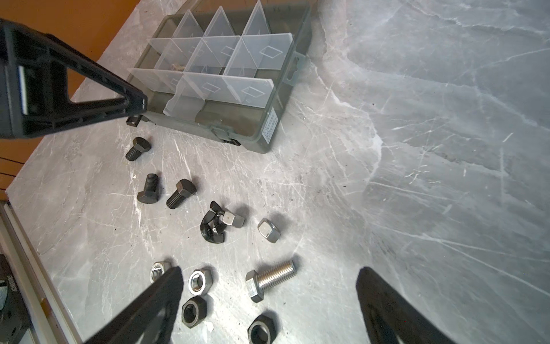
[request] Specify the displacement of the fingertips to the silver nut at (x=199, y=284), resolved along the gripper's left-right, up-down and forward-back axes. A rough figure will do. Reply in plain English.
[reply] Your fingertips get to the silver nut at (x=199, y=284) if you move the hand 8 centimeters to the left, 13 centimeters down and 8 centimeters forward.
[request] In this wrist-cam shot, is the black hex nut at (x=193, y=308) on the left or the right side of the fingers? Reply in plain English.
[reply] Relative to the gripper, the black hex nut at (x=193, y=308) is on the left.
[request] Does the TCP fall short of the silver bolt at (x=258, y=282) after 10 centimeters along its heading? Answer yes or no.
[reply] No.
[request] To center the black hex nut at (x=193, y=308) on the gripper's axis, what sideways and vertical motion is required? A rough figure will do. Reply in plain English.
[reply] The sideways and vertical offset from the gripper's axis to the black hex nut at (x=193, y=308) is 8 centimeters to the left and 15 centimeters down.
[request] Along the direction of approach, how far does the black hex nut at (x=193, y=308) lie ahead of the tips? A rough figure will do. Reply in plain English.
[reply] Projected onto the approach axis, the distance from the fingertips to the black hex nut at (x=193, y=308) comes to 7 centimeters.
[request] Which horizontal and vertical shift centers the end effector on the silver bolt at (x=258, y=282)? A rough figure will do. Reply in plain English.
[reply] To point right at the silver bolt at (x=258, y=282), I need to shift 1 centimeter to the left and 9 centimeters down.
